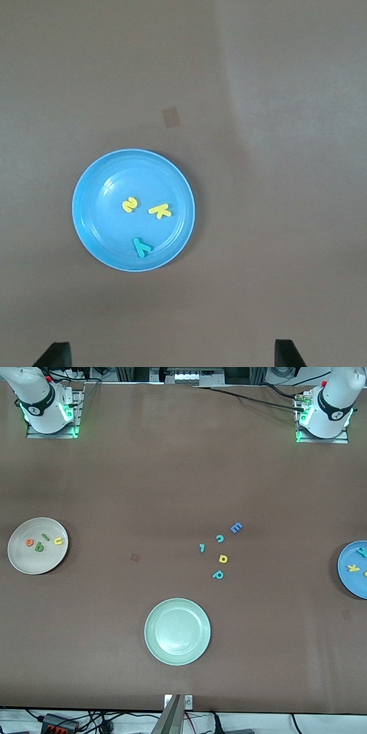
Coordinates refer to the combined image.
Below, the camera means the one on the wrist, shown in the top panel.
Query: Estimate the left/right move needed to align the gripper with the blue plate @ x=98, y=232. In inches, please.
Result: left 6.0 in
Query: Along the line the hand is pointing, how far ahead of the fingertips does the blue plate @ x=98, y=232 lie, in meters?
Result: 0.409 m
